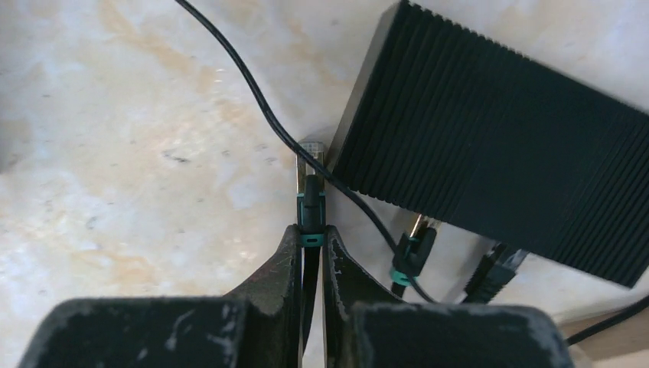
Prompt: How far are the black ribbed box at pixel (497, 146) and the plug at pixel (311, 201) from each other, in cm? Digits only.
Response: 7.2

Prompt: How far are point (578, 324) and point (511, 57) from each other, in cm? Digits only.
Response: 15.4

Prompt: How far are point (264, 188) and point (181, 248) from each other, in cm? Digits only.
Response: 5.0

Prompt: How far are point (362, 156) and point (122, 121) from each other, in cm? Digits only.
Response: 10.1

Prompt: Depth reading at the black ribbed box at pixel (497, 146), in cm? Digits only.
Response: 12.0

